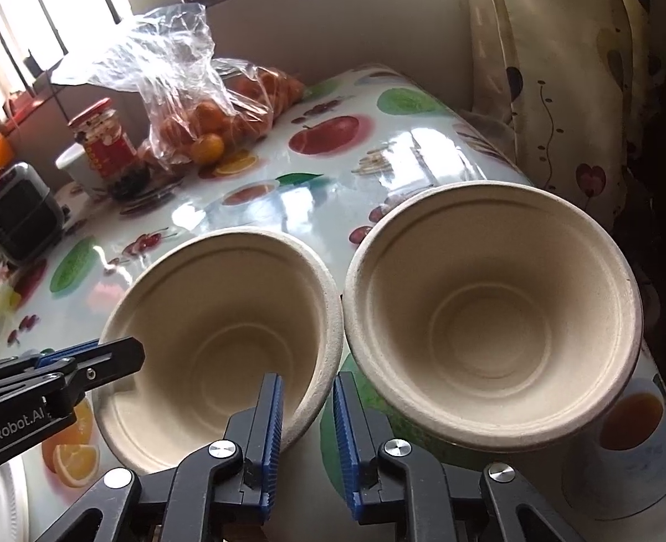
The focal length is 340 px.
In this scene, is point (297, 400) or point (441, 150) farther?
point (441, 150)

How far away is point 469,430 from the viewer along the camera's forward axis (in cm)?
9.2

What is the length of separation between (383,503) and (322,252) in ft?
0.60

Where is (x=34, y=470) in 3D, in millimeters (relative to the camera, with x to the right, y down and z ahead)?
(-221, 146, 147)

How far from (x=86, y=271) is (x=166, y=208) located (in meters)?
0.11

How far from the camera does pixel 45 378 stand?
78mm

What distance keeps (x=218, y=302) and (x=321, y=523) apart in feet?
0.42

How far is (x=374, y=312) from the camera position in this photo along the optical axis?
0.14 metres

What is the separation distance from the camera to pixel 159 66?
0.35 m

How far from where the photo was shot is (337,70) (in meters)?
0.53

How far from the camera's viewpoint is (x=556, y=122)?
0.32 m

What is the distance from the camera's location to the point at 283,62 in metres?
0.51

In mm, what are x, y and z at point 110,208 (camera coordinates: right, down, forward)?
(-294, -89, 382)

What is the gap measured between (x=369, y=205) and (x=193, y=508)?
0.23 meters

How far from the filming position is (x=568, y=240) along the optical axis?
0.452 feet

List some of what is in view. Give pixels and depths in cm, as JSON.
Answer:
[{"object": "beige paper bowl", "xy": [216, 317], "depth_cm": 18.6}]

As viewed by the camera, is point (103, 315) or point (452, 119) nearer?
point (103, 315)

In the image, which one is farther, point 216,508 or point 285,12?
point 285,12
